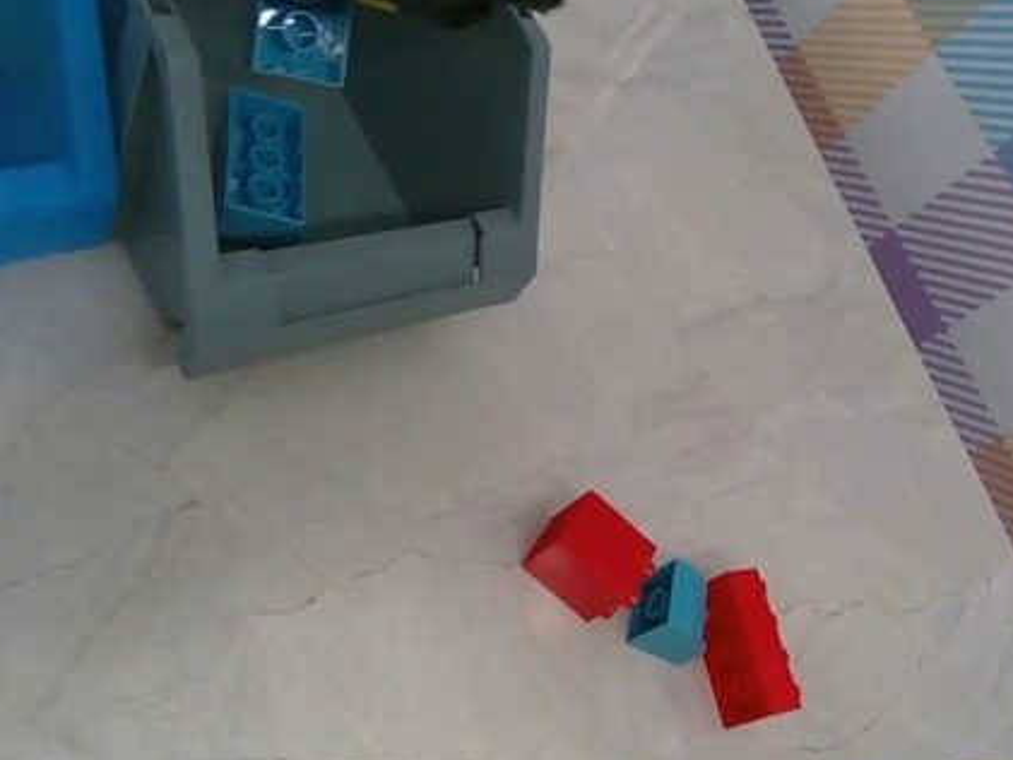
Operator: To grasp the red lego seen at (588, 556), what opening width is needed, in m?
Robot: About 0.047 metres
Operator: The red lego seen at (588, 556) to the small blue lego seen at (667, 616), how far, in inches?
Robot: About 1.7 inches
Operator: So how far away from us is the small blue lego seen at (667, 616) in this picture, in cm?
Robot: About 38.9 centimetres
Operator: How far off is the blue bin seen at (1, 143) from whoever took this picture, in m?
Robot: About 0.336 metres
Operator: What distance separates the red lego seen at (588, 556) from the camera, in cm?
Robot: About 37.9 centimetres
